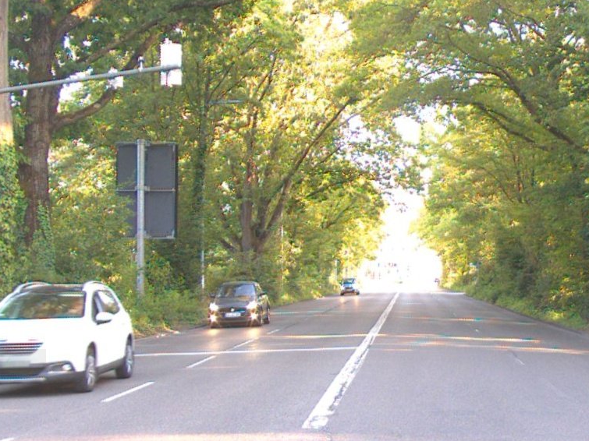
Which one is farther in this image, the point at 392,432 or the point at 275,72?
the point at 275,72

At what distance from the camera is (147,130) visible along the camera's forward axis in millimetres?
49068

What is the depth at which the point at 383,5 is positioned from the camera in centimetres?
4577

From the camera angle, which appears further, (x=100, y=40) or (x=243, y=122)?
(x=243, y=122)

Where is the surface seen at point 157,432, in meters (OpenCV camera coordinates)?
(-1.36, 2.02, 12.73)

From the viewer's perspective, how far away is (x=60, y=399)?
688 inches

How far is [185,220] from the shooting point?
1915 inches

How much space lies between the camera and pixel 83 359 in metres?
18.6

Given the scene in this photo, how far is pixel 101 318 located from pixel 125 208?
18.4 metres

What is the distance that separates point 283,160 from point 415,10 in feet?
69.7

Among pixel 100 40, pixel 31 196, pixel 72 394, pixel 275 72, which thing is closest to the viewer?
pixel 72 394

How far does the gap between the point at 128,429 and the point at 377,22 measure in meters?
30.8

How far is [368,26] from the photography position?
147ft

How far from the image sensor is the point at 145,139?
4845 centimetres

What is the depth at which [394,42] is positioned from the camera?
4451cm

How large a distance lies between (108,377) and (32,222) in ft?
45.1

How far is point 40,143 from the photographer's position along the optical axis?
3239 cm

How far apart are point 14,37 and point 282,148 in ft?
123

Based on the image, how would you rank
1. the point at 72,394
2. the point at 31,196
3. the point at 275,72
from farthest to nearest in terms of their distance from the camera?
1. the point at 275,72
2. the point at 31,196
3. the point at 72,394

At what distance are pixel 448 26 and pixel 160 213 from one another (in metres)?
11.5

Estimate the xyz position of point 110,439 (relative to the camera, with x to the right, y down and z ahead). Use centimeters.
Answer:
(-178, 205, 1251)

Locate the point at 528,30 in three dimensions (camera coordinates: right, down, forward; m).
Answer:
(7.75, -6.03, 41.48)

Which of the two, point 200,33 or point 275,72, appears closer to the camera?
point 200,33
